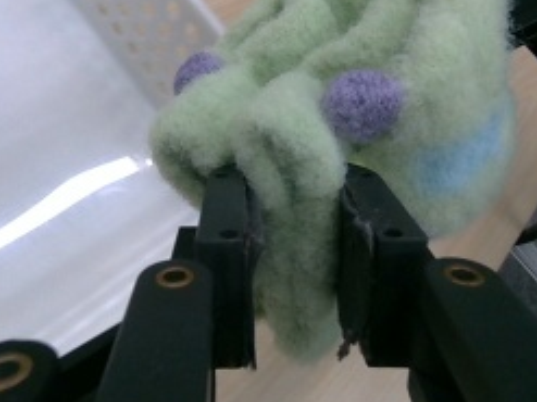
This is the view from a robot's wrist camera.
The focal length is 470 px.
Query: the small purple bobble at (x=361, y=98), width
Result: about 1.4 centimetres
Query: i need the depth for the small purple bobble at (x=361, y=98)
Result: about 8.5 centimetres
